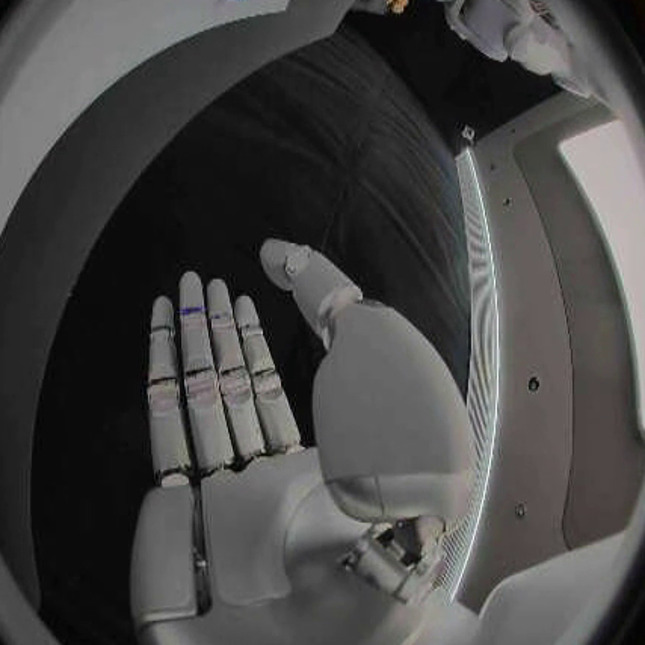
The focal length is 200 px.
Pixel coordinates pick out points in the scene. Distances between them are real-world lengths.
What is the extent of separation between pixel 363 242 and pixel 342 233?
0.388 feet

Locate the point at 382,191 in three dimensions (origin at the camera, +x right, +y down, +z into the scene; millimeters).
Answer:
(336, -573, 1017)

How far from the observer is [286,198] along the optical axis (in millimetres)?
652

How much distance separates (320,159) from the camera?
30.91 inches

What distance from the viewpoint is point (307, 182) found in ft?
2.366

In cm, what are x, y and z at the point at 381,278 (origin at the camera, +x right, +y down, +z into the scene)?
(26.3, -15.7, 89.2)

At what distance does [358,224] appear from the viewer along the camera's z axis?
33.63 inches

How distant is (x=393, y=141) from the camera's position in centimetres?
123.6

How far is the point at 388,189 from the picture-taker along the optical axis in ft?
3.467

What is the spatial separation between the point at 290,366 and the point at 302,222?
0.394m

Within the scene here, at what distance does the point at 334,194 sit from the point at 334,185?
0.043 metres

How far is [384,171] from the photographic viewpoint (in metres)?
1.069

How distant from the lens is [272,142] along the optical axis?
0.654m

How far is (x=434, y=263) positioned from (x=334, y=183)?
0.843 meters

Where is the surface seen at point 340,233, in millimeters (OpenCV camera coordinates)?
(74, -281, 783)

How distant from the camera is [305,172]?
0.724m
